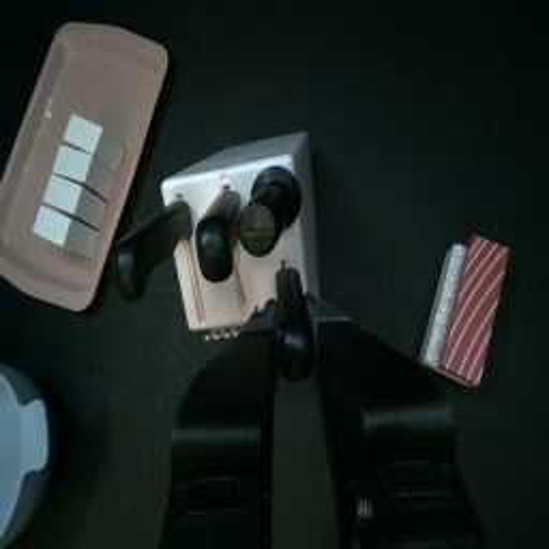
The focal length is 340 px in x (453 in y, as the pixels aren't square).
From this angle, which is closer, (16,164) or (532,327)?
(532,327)

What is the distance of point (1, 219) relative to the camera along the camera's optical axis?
336 mm

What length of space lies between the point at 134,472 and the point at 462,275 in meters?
0.278

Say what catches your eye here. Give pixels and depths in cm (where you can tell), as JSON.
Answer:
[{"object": "matte black table", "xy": [408, 108], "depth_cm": 27.5}, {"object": "knife", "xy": [294, 331]}]

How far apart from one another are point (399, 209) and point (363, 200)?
0.029 meters

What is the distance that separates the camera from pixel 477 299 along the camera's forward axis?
0.216 metres

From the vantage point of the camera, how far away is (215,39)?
1.071 feet

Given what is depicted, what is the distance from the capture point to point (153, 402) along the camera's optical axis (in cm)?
28.6

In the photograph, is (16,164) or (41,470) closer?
(41,470)

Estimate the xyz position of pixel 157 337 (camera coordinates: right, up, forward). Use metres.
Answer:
(-0.103, -0.042, 0.293)

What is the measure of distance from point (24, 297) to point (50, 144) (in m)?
0.119

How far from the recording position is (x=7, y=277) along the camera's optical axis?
12.84 inches

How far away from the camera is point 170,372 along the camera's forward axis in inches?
11.30

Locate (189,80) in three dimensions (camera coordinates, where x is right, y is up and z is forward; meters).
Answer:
(-0.084, 0.140, 0.324)

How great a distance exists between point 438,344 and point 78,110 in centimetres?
37.1

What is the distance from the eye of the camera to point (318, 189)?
11.06 inches

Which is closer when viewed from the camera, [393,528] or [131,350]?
[393,528]

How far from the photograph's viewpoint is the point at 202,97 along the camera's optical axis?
1.043 feet
